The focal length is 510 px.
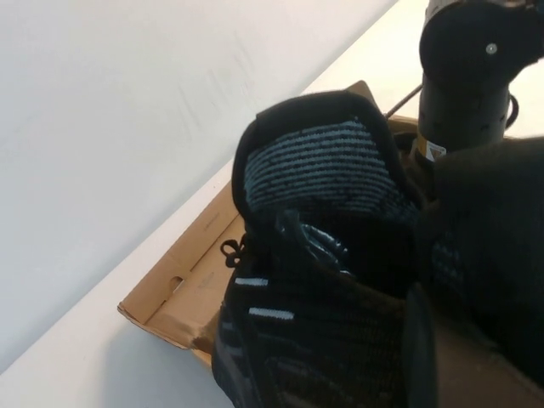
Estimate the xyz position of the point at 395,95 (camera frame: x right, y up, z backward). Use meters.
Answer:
(0.191, 0.181, -0.780)

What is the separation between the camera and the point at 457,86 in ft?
0.963

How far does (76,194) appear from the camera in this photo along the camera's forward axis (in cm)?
67.2

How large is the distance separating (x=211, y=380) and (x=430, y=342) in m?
0.521

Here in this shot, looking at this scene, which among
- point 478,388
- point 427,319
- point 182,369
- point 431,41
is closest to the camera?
point 478,388

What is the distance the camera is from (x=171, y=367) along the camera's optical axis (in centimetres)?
60.3

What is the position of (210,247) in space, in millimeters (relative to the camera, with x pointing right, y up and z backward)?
(-74, -41, -653)

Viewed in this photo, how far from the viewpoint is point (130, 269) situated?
2.448 ft

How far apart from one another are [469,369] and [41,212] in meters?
0.654

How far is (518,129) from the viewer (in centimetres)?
64.6

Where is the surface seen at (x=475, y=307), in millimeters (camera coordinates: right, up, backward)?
(41, -18, -104)

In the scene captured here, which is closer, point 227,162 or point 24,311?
point 24,311

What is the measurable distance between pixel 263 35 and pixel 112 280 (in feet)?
1.397

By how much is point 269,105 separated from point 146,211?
0.876ft

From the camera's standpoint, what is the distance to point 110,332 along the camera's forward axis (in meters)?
0.675

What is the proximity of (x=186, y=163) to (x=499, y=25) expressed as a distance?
0.563 metres

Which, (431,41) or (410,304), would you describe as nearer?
(410,304)

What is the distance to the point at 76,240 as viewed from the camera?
70.1cm

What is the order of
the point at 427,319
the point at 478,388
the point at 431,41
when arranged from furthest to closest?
the point at 431,41 > the point at 427,319 > the point at 478,388

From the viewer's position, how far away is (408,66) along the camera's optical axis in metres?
0.815

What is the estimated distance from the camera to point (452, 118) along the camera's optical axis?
311 millimetres

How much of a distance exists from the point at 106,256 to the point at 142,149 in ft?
0.543
